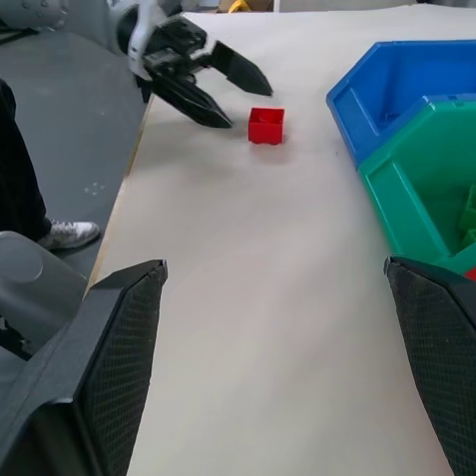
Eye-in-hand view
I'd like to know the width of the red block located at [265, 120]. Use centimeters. 3.1 cm
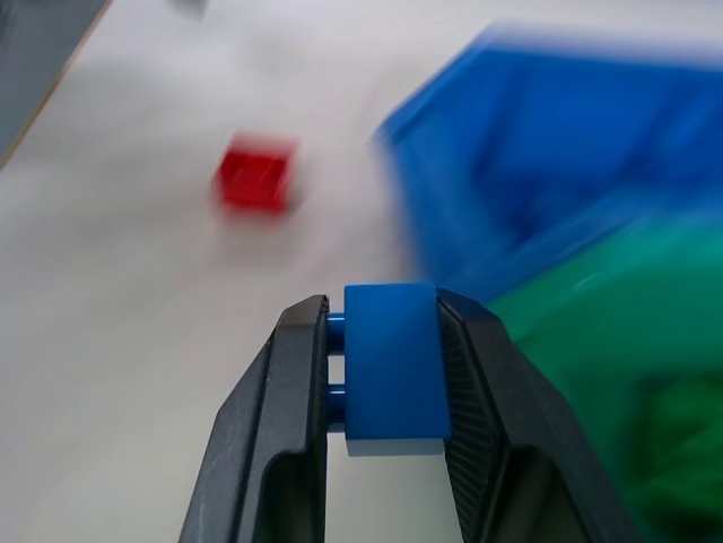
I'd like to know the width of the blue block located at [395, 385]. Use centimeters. 1.8 cm
